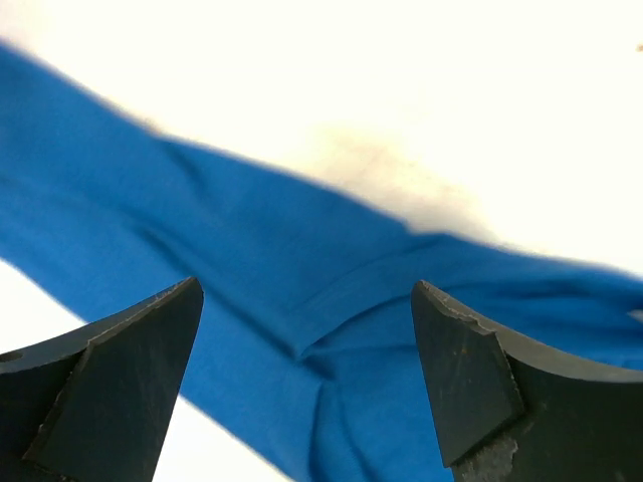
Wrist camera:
### how far behind point column 589, row 91, depth-wise, is point column 68, row 119? Report lengths in metres. Number only.
0.105

### For point column 150, row 31 and point column 475, row 397, which is farther from the camera?
point column 150, row 31

### Let me know the depth of point column 200, row 152. Report lengths in metres. Number only.
0.268

### For this image, determine the depth of point column 174, row 168. Report lengths in metres. Number only.
0.275

### Report the depth value at point column 390, row 466. Report lengths in metres. Number only.
0.248

